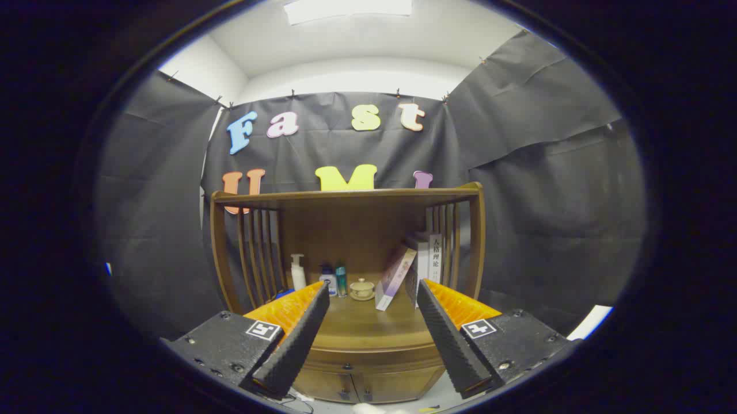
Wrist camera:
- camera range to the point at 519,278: 24 inches.
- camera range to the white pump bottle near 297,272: 22 inches.
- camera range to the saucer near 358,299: 22 inches.
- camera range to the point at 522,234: 25 inches.
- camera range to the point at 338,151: 41 inches.
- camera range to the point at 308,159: 40 inches.
